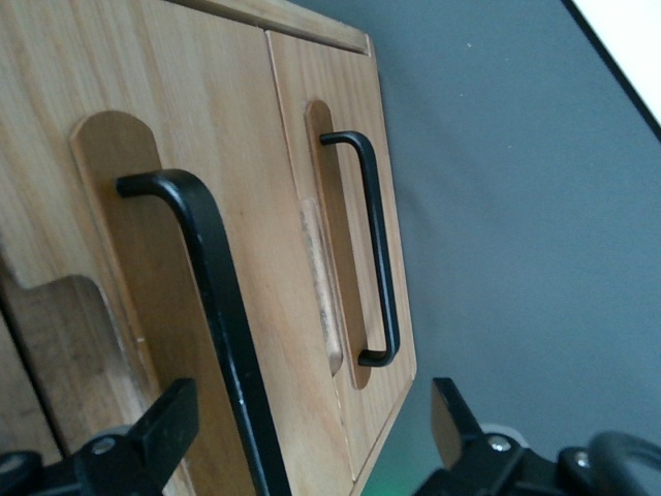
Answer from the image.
Comparing pixel column 138, row 82 with pixel column 228, row 86, the object at greater depth is pixel column 228, row 86.
The thin black bar handle seen at column 213, row 310 has a depth from the camera of 12.9 centimeters.
The thin black bar handle seen at column 213, row 310 lies at a distance from pixel column 138, row 82 of about 8.8 centimeters.
Measured from the camera, pixel column 279, row 304 is 21.8 centimeters away.
Of the two, pixel column 53, row 176 and pixel column 392, row 420, the farther is pixel column 392, row 420.
Pixel column 454, row 249 has a depth from the camera of 37.9 centimeters.
